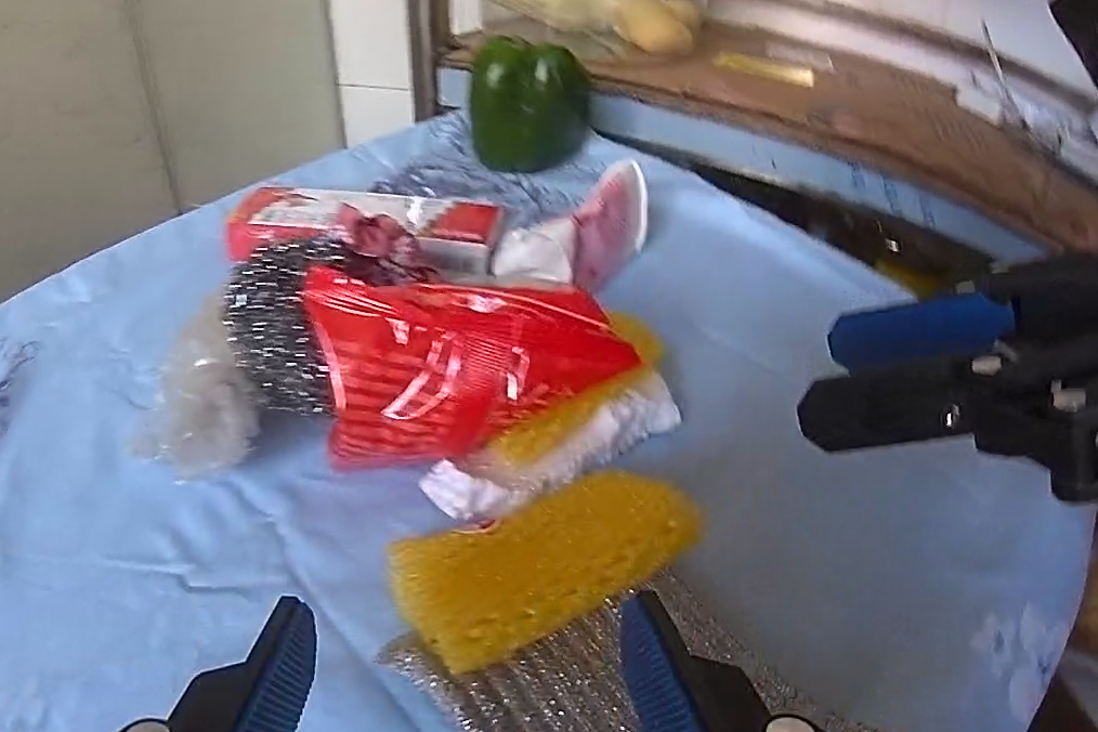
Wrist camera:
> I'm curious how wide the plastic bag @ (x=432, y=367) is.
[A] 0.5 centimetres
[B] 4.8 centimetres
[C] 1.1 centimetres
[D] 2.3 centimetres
[B]
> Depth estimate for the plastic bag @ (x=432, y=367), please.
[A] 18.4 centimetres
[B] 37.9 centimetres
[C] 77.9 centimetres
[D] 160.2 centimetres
[A]
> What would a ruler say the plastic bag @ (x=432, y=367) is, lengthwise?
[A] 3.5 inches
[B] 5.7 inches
[A]
